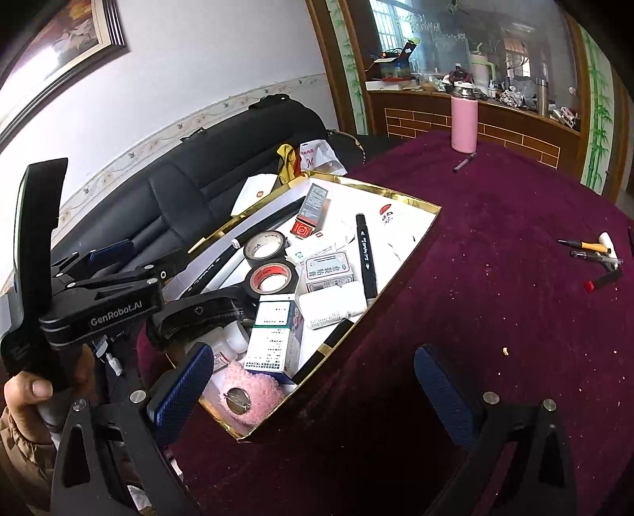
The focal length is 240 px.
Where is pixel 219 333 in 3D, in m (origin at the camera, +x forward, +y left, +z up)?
(0.211, 0.088, -0.056)

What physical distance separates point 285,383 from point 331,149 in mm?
1186

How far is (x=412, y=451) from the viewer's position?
13.7cm

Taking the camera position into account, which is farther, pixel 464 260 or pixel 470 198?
pixel 470 198

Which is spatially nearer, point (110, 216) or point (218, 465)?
point (218, 465)

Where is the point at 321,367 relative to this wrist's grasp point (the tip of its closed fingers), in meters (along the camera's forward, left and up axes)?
(0.042, -0.005, -0.033)

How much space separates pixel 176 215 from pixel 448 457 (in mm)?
1119

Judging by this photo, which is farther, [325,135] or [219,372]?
[325,135]

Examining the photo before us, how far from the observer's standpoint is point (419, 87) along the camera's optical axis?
2.976 ft

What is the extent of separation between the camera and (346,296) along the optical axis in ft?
0.71

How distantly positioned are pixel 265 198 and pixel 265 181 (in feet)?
2.44

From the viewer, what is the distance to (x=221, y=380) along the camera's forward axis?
0.19m

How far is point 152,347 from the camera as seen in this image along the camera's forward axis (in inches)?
10.14

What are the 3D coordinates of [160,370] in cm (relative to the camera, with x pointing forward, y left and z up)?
(23.4, 18.4, -11.5)

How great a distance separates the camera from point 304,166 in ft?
3.65

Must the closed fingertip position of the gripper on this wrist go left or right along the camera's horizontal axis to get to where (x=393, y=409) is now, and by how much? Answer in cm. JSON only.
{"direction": "right", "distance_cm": 6.3}

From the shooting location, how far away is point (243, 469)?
0.15 metres

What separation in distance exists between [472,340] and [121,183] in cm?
139.4

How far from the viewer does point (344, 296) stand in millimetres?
217

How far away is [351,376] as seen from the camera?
193 mm

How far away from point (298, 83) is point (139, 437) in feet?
6.03

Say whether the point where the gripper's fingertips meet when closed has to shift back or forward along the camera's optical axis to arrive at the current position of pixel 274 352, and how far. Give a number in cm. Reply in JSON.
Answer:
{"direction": "forward", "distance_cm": 5.8}

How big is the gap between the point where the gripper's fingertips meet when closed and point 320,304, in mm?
88

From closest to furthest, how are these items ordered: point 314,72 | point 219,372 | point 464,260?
point 219,372 < point 464,260 < point 314,72

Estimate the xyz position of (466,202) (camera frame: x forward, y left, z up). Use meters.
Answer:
(0.322, -0.245, 0.114)

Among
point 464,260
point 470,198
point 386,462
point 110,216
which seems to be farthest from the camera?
point 110,216

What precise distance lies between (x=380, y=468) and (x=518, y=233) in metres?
0.34
